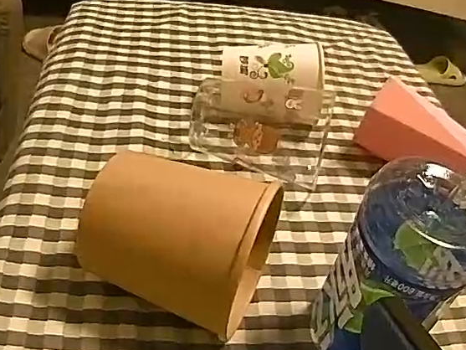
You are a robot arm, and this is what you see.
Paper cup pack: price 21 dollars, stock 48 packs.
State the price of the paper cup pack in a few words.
21 dollars

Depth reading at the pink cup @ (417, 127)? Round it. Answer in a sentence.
The pink cup @ (417, 127) appears at a camera distance of 0.36 m.

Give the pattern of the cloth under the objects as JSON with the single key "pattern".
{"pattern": "checkered"}

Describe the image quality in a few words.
slightly soft and grainy

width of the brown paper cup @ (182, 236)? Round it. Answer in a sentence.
Width-wise, the brown paper cup @ (182, 236) comes in at 0.07 m.

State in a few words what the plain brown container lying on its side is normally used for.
holding drinks or food

